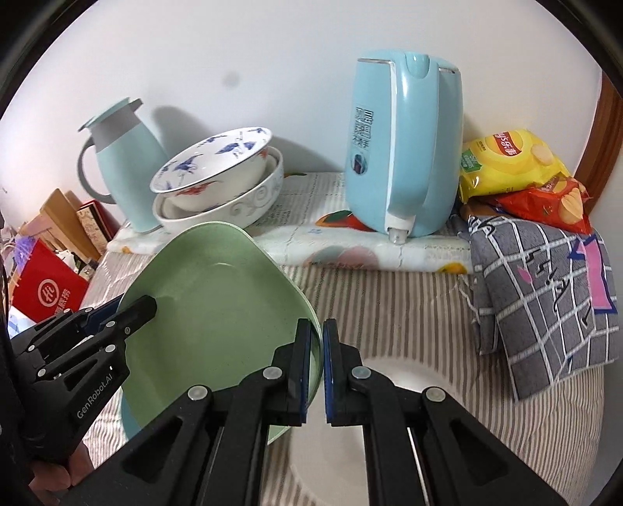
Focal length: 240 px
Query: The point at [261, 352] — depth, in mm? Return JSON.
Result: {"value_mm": 138}
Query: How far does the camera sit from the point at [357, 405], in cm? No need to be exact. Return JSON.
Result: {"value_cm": 7}
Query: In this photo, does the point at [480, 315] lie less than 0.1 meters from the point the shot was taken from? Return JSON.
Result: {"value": false}
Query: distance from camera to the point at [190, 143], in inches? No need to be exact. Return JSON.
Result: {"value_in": 14}
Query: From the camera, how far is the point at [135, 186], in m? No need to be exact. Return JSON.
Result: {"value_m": 0.29}
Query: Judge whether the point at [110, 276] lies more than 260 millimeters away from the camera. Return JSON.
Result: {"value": true}
